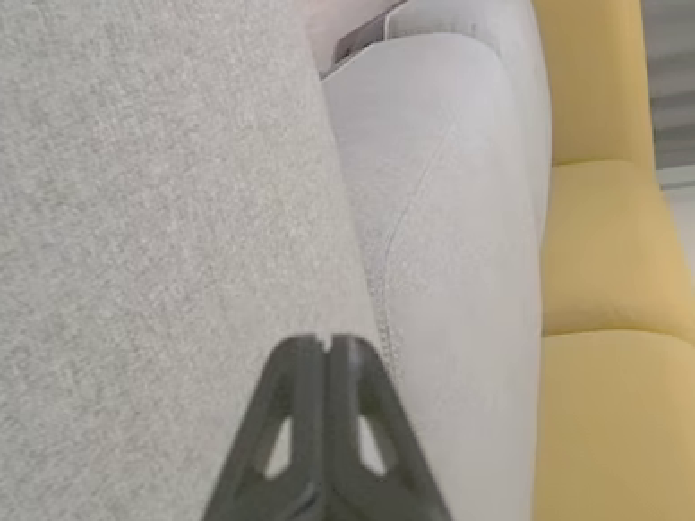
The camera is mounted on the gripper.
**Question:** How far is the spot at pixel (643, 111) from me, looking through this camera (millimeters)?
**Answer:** Around 2766 mm

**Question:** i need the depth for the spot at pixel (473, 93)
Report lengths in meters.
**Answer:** Around 1.196 m

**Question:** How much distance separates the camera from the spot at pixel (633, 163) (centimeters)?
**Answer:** Around 271.7 cm

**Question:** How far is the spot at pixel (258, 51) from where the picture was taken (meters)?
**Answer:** Around 0.300 m

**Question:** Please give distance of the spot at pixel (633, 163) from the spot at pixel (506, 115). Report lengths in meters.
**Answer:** Around 1.493 m

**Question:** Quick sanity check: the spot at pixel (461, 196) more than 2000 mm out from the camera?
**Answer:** No

